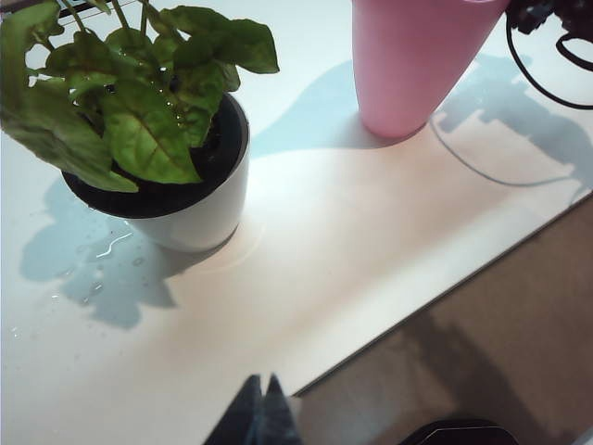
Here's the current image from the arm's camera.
Q: Check whether the camera can see a plant. Reply YES or NO.
A: YES.
Q: Determine whether pixel column 271, row 143 is positioned at a distance of less than 100 cm from the camera. Reply YES or NO.
A: YES.
Q: Find the distance between pixel column 411, row 394 and the camera. Measure in cm.
A: 100.4 cm.
Q: Find a small puddle and give the pixel.
A: column 105, row 253
